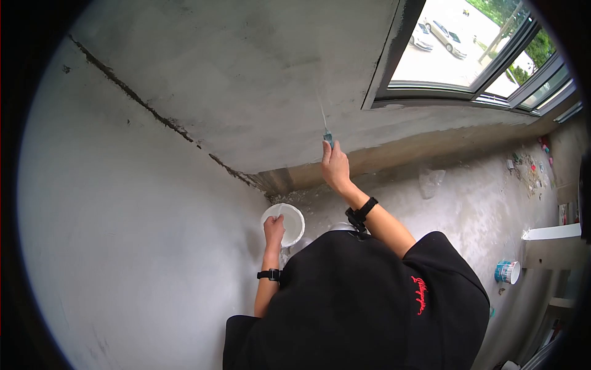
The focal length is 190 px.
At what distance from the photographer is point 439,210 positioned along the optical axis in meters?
1.539

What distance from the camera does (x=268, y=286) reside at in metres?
0.477

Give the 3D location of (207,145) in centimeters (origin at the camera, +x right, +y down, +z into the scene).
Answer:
(-32.6, -16.8, 55.3)

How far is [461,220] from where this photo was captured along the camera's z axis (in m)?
1.508

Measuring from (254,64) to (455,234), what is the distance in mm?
2150

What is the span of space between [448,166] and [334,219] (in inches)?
55.88

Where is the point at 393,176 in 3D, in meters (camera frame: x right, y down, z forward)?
(0.790, -0.176, 1.579)

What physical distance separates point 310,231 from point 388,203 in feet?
2.215

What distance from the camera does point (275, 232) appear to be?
568 millimetres

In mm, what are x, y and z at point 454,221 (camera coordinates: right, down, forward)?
(1535, 268, 1496)

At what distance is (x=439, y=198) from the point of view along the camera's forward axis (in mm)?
1555

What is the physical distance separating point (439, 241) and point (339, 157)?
313mm

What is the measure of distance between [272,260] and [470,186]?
7.450ft

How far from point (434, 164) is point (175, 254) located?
2001 mm

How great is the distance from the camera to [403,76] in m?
0.613

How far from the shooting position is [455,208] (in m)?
1.519

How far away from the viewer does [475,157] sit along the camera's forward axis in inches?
61.54

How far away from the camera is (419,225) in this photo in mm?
1479
